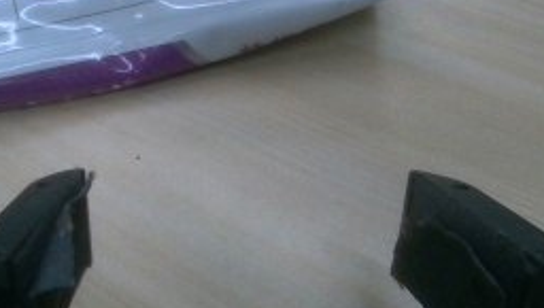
depth of the spot at (508, 7) = 171 mm.
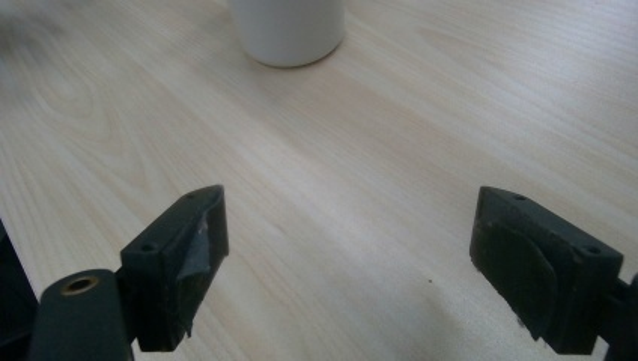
depth of the spot at (271, 51) = 199 mm.
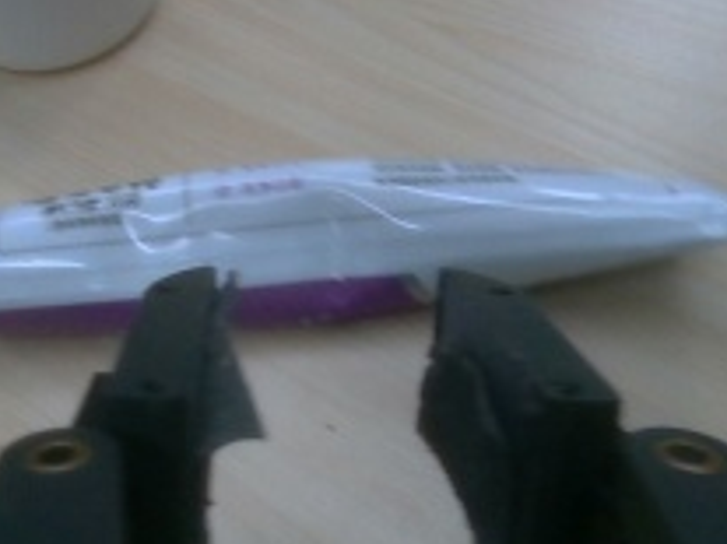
depth of the spot at (479, 254) = 171 mm.
